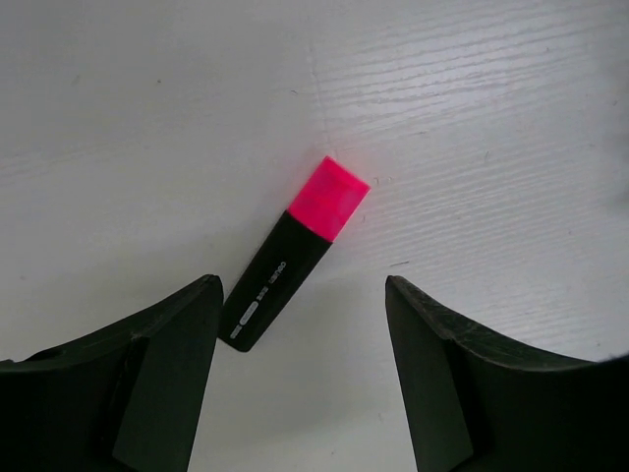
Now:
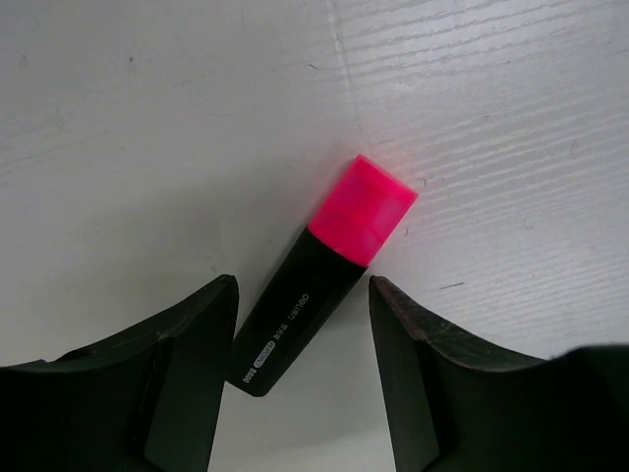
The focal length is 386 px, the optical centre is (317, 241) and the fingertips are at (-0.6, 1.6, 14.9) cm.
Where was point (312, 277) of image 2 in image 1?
[290, 248]
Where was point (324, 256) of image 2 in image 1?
[300, 232]
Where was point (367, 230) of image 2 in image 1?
[333, 214]
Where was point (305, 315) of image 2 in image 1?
[283, 279]
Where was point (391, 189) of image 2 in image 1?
[352, 183]
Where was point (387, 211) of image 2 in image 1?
[348, 200]
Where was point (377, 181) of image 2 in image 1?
[341, 176]
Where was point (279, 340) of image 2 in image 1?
[261, 301]
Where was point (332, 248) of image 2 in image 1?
[307, 226]
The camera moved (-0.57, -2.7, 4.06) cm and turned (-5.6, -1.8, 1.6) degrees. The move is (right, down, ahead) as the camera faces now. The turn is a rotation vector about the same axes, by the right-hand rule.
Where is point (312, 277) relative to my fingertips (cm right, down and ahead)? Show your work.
Same point in image 1: (290, 248)
Lens distortion: small
Without the rotation = (290, 248) rotated by (5.6, 1.8, -1.6) degrees = (302, 211)
Parallax in y = 211 - 277 = -66 px
Pixels from centre = 211 - 241 = -30 px
Depth = (focal length * move down - pixels from centre * move ahead) / parallax = (386 * (-2.7) - (-30) * 4.06) / (-66) = (-1042.2 - (-121.8)) / (-66) = -920.4 / (-66) = 13.9 cm
Right of the camera = (x - centre x) * depth / focal length = (312 - 317) * 13.9 / 386 = -0.2 cm
Down from the camera = (y - centre y) * depth / focal length = (277 - 241) * 13.9 / 386 = 1.3 cm
Offset = (right, down, depth) - fingertips = (-0.2, 1.3, 13.9) - (-0.6, 1.6, 14.9) = (0.4, -0.3, -1.0) cm
Between the fingers? maybe
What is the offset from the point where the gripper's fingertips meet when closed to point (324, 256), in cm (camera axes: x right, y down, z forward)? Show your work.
Same point in image 1: (300, 232)
Lens distortion: small
Without the rotation = (300, 232) rotated by (5.6, 1.8, -1.6) degrees = (311, 194)
Parallax in y = 194 - 256 = -62 px
Pixels from centre = 194 - 241 = -47 px
Depth = (focal length * move down - pixels from centre * move ahead) / parallax = (386 * (-2.7) - (-47) * 4.06) / (-62) = (-1042.2 - (-190.82)) / (-62) = -851.38 / (-62) = 13.7 cm
Right of the camera = (x - centre x) * depth / focal length = (324 - 317) * 13.7 / 386 = 0.2 cm
Down from the camera = (y - centre y) * depth / focal length = (256 - 241) * 13.7 / 386 = 0.5 cm
Offset = (right, down, depth) - fingertips = (0.2, 0.5, 13.7) - (-0.6, 1.6, 14.9) = (0.8, -1.1, -1.2) cm
Between the fingers? maybe
